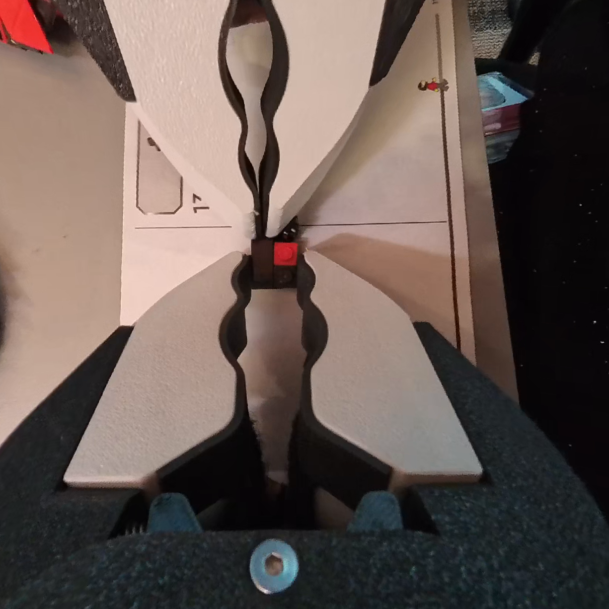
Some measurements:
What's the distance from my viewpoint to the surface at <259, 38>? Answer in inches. 6.0 in
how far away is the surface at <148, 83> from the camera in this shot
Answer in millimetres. 88 mm
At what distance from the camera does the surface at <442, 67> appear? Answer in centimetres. 15.5 cm
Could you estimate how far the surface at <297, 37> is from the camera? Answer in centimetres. 8.7 cm
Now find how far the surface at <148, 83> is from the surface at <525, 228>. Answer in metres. 0.186 m
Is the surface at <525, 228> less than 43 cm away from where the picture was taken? yes
